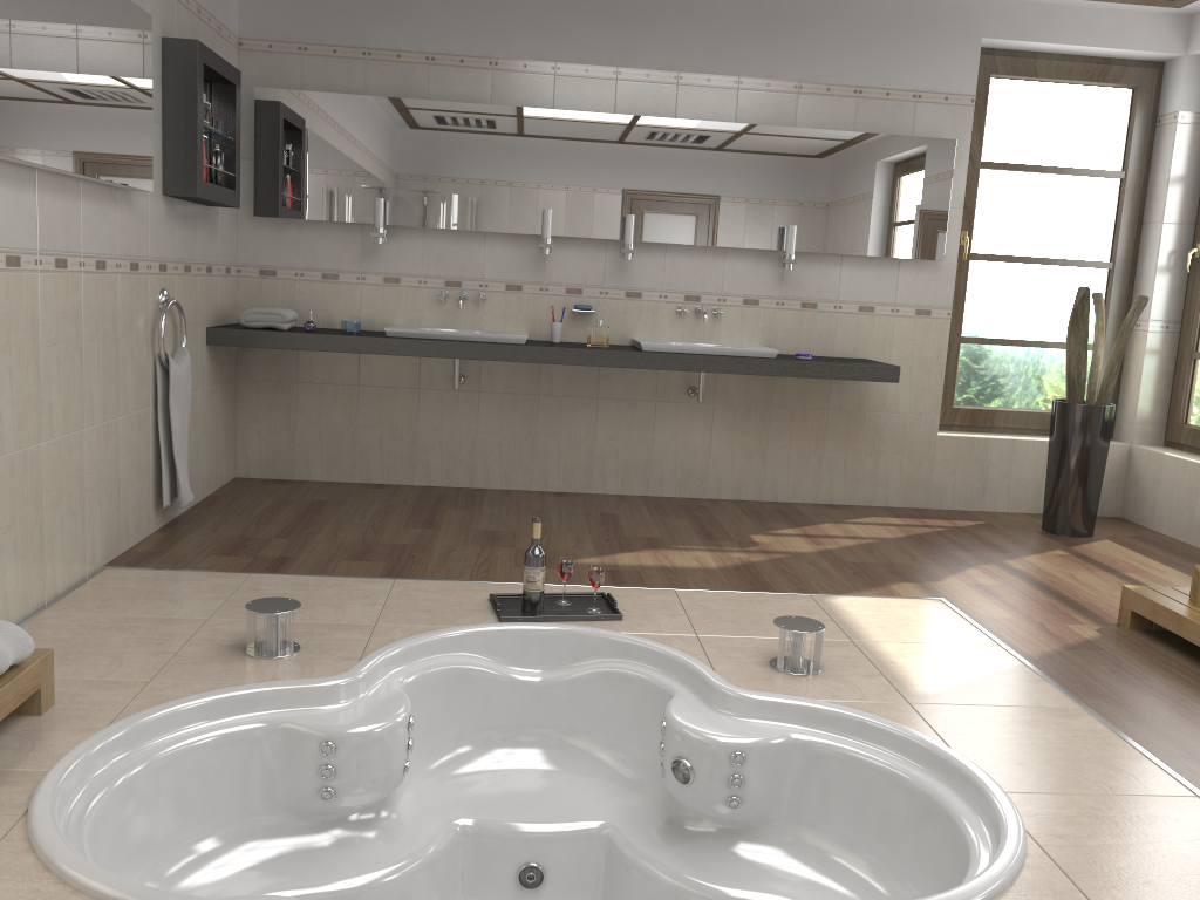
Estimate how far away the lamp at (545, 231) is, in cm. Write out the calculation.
Endpoints: (546, 208), (545, 255)
Actual size: about 22.8 cm
Size in the image = sqrt((546 - 545)^2 + (255 - 208)^2) = 47 px
Focal length: about 1040 px
Depth = focal length * actual size / size in the image = 1040 * 22.8 / 47 = 504.5 cm
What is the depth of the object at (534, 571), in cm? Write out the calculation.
Endpoints: (536, 516), (533, 613)
Actual size: about 31.6 cm
Size in the image = sqrt((536 - 533)^2 + (613 - 516)^2) = 97 px
Depth = focal length * actual size / size in the image = 1040 * 31.6 / 97 = 338.8 cm
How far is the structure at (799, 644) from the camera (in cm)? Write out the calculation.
Endpoints: (798, 615), (798, 674)
Actual size: about 17.1 cm
Size in the image = 674 - 615 = 59 px
Depth = focal length * actual size / size in the image = 1040 * 17.1 / 59 = 301.4 cm
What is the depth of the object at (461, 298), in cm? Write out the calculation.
Endpoints: (436, 297), (486, 299)
Actual size: about 24.3 cm
Size in the image = sqrt((486 - 436)^2 + (299 - 297)^2) = 50 px
Depth = focal length * actual size / size in the image = 1040 * 24.3 / 50 = 505.4 cm
